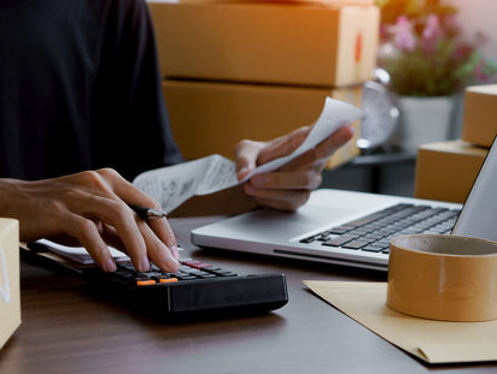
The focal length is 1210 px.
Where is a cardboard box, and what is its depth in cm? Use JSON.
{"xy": [246, 114], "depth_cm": 183.4}
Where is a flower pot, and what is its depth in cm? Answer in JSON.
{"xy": [423, 122], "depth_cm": 249.5}
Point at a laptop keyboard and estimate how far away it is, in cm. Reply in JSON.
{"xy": [387, 227], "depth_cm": 113.0}
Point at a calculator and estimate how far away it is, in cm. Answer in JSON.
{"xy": [174, 288], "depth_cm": 88.2}
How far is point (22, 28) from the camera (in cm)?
145.4
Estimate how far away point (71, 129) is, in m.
1.534
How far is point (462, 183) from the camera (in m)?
1.350
